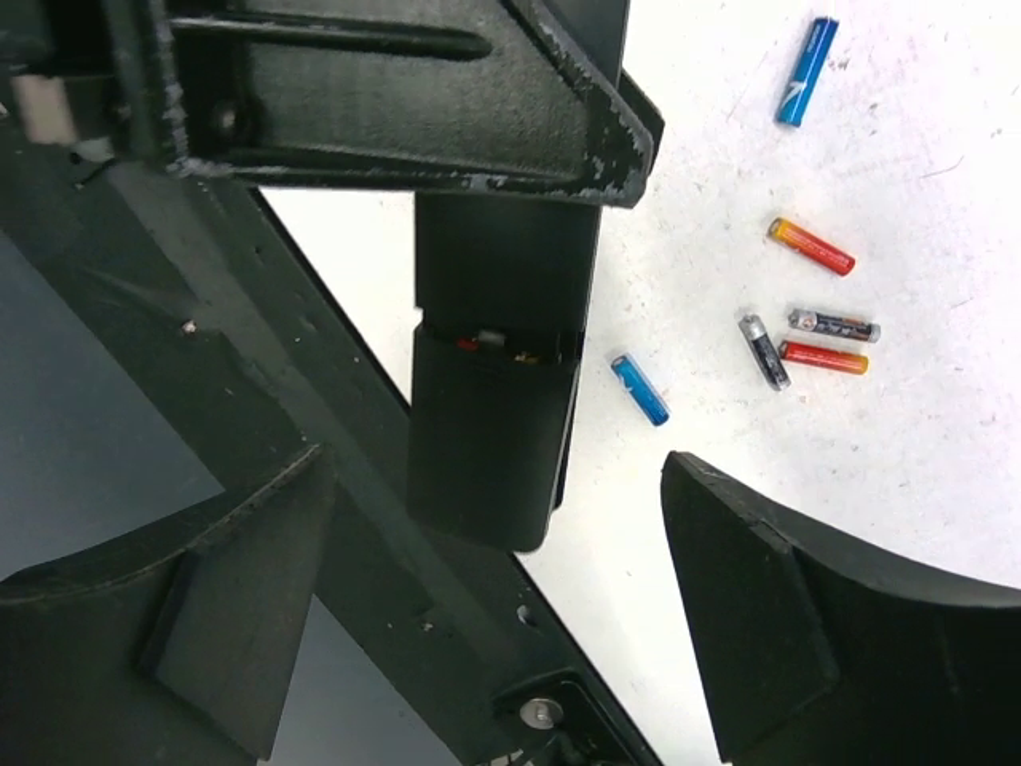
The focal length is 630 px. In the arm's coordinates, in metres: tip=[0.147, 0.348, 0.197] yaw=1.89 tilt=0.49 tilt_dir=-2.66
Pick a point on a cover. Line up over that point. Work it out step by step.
Cover: at (479, 447)
Where the gripper would land: (494, 459)
Gap right in the image ≈ -0.004 m
Gap up in the image ≈ 0.003 m
Image right, in the arm's axes = (cos(yaw), sin(yaw)) = (cos(1.89), sin(1.89)) = (-0.314, 0.949)
Image up, in the arm's axes = (-sin(yaw), cos(yaw)) = (-0.949, -0.314)
Move = gap right * image right + gap up * image up = -0.004 * (-0.314, 0.949) + 0.003 * (-0.949, -0.314) = (-0.002, -0.005) m
New position = tip + move = (0.147, 0.348) + (-0.002, -0.005) = (0.145, 0.343) m
Distance to move = sqrt((-0.002)^2 + (-0.005)^2) = 0.005 m
Lined up already (within 0.02 m)? 0.005 < 0.02, so yes
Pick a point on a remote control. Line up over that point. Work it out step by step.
Remote control: at (487, 399)
Where the gripper would land: (494, 459)
Gap right in the image ≈ -0.002 m
Gap up in the image ≈ 0.015 m
Image right, in the arm's axes = (cos(yaw), sin(yaw)) = (cos(1.89), sin(1.89)) = (-0.314, 0.949)
Image up, in the arm's axes = (-sin(yaw), cos(yaw)) = (-0.949, -0.314)
Move = gap right * image right + gap up * image up = -0.002 * (-0.314, 0.949) + 0.015 * (-0.949, -0.314) = (-0.014, -0.007) m
New position = tip + move = (0.147, 0.348) + (-0.014, -0.007) = (0.133, 0.341) m
Distance to move = sqrt((-0.014)^2 + (-0.007)^2) = 0.016 m
Lined up already (within 0.02 m)? 0.016 < 0.02, so yes
